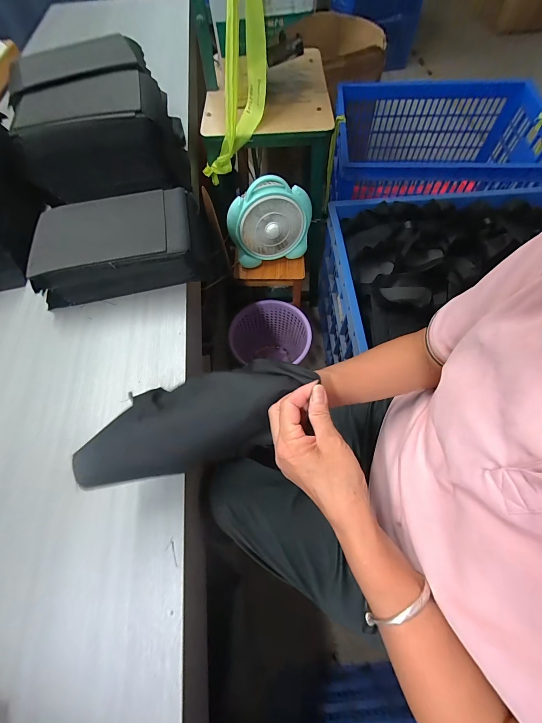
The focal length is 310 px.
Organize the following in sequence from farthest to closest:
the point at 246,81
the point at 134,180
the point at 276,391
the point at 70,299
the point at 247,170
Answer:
the point at 247,170, the point at 246,81, the point at 134,180, the point at 70,299, the point at 276,391

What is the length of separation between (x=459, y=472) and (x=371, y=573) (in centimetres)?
11.1

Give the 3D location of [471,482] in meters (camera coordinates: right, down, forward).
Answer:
(0.161, 0.097, 0.256)

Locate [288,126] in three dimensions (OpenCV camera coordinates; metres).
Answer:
(0.042, -0.574, 0.712)

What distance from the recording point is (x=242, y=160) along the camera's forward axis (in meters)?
1.165

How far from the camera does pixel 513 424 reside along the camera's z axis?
8.67 inches

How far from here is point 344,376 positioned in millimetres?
377

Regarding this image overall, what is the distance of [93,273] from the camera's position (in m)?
0.469

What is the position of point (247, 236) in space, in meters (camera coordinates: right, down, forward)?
(-0.070, -0.363, 0.855)

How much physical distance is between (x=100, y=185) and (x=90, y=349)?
353 mm

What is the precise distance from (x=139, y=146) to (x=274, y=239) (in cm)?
41.7

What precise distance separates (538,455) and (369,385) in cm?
19.8

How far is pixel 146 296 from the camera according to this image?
1.756 feet

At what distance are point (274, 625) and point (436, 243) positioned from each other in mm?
1108

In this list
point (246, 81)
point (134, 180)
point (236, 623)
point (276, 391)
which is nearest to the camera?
point (276, 391)

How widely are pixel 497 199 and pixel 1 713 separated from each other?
146.4cm

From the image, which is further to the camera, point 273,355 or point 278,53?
point 273,355

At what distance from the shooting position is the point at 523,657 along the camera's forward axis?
0.655 feet

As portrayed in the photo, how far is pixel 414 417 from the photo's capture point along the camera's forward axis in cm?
42.5

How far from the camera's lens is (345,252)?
2.768ft

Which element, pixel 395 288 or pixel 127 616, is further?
pixel 395 288

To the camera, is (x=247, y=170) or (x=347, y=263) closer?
(x=347, y=263)

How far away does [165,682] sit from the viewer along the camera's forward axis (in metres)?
0.330
